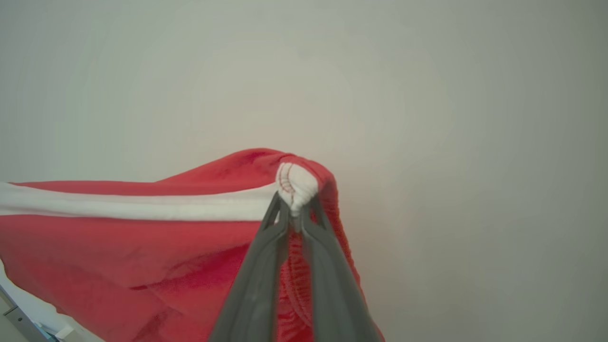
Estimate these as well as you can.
In this picture, how far from the camera is the point at column 447, row 266? (in cm) Digits only.
27.6

distance from camera to the point at column 350, row 217? (in cm) Digits only.
29.2

In three-dimensional space, how far apart are the point at column 515, row 24 and the point at column 488, row 156? (in cm) Digits only.
12.1

i need the depth for the point at column 495, row 235
(in cm) Digits only.
24.8

Find the real distance, not the image one, between the point at column 447, row 266 and the point at column 495, row 235. (in cm) Digits only.
6.2

